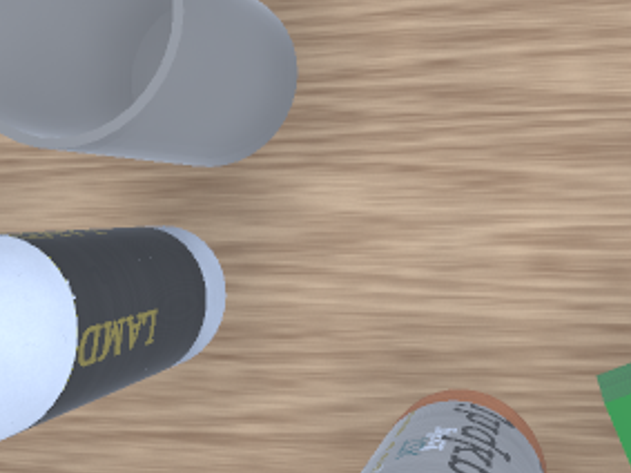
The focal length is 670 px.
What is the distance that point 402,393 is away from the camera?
252 mm

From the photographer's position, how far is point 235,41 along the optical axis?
0.210m

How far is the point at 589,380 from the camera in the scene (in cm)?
22.9

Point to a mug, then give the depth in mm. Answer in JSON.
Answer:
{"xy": [105, 27], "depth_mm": 257}

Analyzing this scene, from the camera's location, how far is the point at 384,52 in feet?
0.814
